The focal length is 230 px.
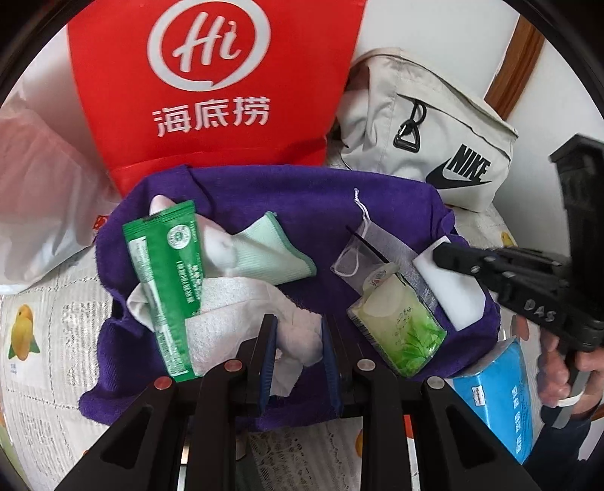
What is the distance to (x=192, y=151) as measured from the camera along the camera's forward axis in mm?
176

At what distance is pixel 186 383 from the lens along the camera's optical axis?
0.071 meters

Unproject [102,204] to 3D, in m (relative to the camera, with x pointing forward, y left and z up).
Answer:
(0.178, 0.211, 0.062)

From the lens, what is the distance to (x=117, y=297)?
0.118 meters

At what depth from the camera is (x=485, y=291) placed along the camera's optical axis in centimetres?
18.6

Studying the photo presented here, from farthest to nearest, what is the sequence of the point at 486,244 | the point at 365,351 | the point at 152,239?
1. the point at 486,244
2. the point at 365,351
3. the point at 152,239

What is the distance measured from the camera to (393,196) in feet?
0.801

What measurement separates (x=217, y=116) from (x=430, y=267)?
0.216 m

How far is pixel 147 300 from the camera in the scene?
12.9 cm

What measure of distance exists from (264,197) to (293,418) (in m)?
0.188

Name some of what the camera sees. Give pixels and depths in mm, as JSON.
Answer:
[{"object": "purple towel", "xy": [377, 211], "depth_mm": 240}]

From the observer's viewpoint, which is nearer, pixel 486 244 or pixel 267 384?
pixel 267 384

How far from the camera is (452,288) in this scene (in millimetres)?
164

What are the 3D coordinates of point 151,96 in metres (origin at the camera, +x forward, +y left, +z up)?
(0.115, 0.112, 0.126)

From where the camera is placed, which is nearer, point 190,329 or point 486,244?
point 190,329

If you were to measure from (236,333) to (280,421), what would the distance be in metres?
0.058

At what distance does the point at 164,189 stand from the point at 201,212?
0.043 meters

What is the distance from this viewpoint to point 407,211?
0.246 m
